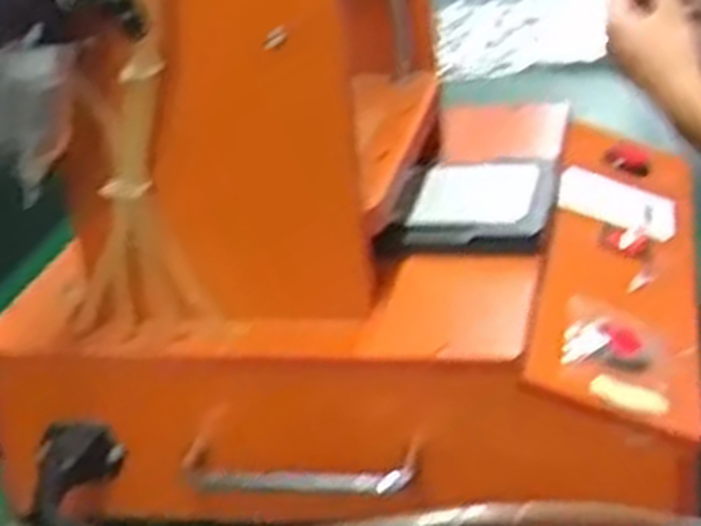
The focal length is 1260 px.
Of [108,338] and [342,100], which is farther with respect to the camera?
[108,338]

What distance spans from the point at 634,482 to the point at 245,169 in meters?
0.23

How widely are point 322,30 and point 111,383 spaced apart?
20.7 centimetres

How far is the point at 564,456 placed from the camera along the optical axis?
58.8 cm

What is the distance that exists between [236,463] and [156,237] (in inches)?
4.77

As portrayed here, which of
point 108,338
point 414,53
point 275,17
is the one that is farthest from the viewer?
point 414,53

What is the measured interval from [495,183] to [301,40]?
20.9 cm

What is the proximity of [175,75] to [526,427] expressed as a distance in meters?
0.23

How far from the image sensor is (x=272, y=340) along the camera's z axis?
609 millimetres

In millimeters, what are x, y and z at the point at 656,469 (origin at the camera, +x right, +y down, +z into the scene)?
(139, 94, 571)

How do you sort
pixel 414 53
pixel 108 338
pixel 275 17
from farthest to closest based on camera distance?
pixel 414 53
pixel 108 338
pixel 275 17

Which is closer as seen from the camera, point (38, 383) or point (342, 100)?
point (342, 100)

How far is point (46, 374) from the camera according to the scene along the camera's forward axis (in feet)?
2.05

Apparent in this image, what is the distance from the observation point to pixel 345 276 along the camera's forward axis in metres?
0.59

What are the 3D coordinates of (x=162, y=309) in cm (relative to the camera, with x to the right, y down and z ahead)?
(-8.9, 2.2, 61.1)

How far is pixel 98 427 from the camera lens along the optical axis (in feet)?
2.05

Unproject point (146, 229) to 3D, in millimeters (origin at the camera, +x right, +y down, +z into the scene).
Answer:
(-94, -16, 594)

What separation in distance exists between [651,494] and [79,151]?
30.6cm

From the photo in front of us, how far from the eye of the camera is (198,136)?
0.57 meters

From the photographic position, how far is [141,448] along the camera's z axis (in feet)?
2.09

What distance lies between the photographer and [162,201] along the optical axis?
59.0 cm

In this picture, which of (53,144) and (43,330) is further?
(43,330)

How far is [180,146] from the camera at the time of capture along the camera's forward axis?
57.6 cm
